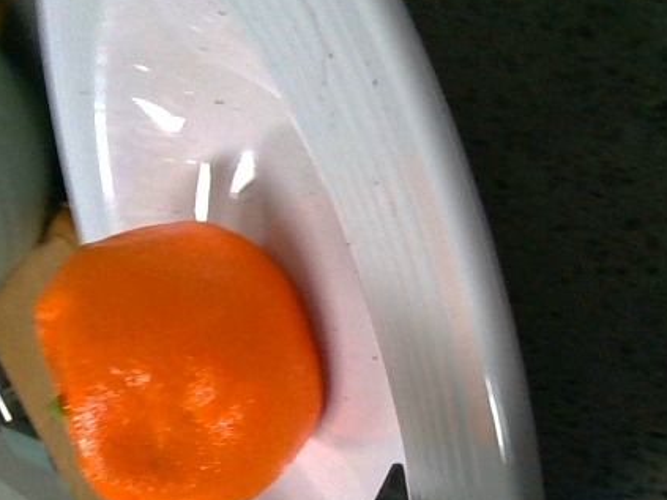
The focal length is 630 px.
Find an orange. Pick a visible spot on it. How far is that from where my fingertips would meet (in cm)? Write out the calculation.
Where the fingertips would meet: pixel (422, 480), depth ≈ 10.0 cm
Orange: pixel (177, 343), depth ≈ 13.0 cm
Ahead = object depth - fingertip depth = 13.0 - 10.0 = 3.0 cm
Right of the fingertips ≈ -4.8 cm
Down from the fingertips ≈ -2.2 cm
Distance = sqrt(ahead^2 + right^2 + down^2) = sqrt(3.0^2 + (-4.8)^2 + (-2.2)^2) = 6.1 cm
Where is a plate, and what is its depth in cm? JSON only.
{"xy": [251, 93], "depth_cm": 13.6}
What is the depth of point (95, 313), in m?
0.129
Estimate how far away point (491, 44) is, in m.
0.102
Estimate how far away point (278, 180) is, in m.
0.146
